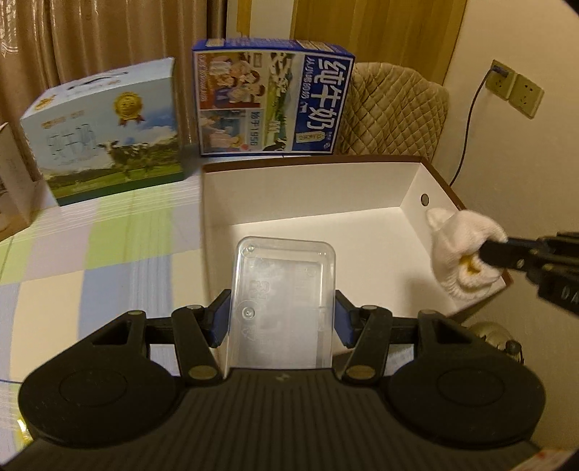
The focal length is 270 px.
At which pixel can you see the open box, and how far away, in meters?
(409,181), 0.424 meters

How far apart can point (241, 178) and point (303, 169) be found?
0.272 feet

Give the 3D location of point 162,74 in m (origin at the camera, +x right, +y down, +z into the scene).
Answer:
(-0.179, -0.232, 0.324)

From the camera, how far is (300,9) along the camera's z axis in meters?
0.39

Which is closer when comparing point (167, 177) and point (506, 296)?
point (167, 177)

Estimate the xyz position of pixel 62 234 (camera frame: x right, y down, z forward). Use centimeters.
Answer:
(-38.6, 0.8, 35.6)

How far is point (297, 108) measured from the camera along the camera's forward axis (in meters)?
0.47

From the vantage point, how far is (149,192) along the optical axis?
0.44 m

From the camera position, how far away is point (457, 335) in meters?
0.07

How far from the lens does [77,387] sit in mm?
42

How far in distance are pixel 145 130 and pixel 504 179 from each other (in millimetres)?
833

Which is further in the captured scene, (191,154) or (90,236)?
(191,154)

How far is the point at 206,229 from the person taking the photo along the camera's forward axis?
27.3 centimetres

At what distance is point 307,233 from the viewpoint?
414 mm

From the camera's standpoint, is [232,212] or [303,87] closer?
[232,212]

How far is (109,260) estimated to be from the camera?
34.3 centimetres

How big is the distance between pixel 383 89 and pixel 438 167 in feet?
1.21

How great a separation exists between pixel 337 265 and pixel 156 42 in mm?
1244
